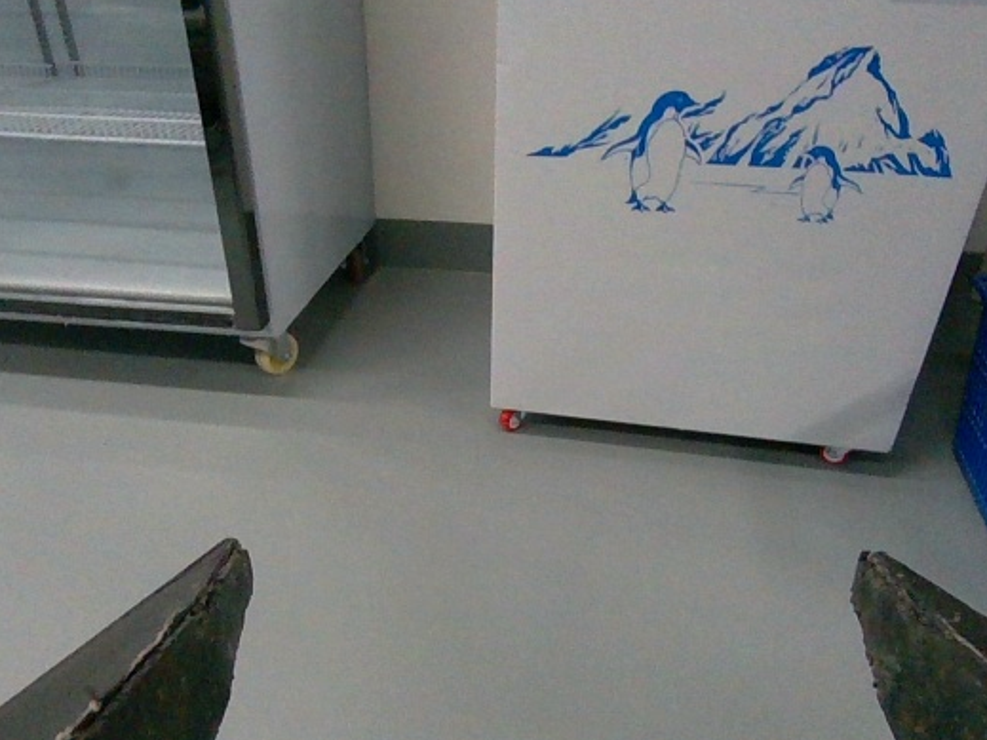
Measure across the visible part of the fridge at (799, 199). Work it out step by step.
Physical size: about 48.3 cm
Opposite edges: (494, 194), (977, 203)
Size in pixels = sqrt((977 - 494)^2 + (203 - 194)^2) = 483 px
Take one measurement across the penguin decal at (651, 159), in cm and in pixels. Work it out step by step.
Physical size: about 11.5 cm
Opposite edges: (627, 199), (690, 97)
Size in pixels = sqrt((690 - 627)^2 + (199 - 97)^2) = 120 px
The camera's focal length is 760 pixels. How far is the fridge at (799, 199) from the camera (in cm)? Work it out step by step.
Distance from the camera = focal length * physical size / size in pixels = 760 * 48.3 / 483 = 76.0 cm
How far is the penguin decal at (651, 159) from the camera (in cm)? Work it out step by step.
Distance from the camera = focal length * physical size / size in pixels = 760 * 11.5 / 120 = 72.8 cm
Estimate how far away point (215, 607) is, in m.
0.088
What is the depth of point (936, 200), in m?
0.742
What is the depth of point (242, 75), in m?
0.818
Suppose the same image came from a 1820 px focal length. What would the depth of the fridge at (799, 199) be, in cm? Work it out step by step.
Distance from the camera = focal length * physical size / size in pixels = 1820 * 48.3 / 483 = 182.0 cm
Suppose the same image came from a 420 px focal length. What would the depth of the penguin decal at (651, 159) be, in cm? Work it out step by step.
Distance from the camera = focal length * physical size / size in pixels = 420 * 11.5 / 120 = 40.2 cm
